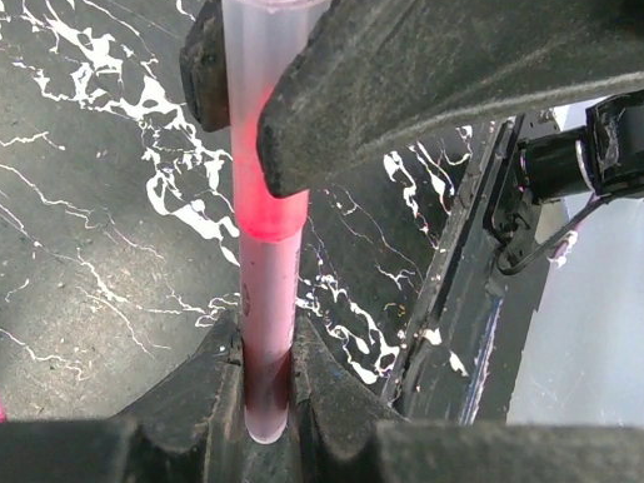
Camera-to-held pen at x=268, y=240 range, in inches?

It's 3.9 in away.

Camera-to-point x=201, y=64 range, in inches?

It's 2.8 in away.

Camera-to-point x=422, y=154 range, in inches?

It's 17.8 in away.

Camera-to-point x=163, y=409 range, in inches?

It's 3.1 in away.

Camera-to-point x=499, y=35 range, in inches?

It's 3.1 in away.

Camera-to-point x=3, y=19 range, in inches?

It's 9.3 in away.

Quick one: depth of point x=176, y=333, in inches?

About 10.8 in.

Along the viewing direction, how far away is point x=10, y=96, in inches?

Point x=10, y=96 sits about 9.2 in away.

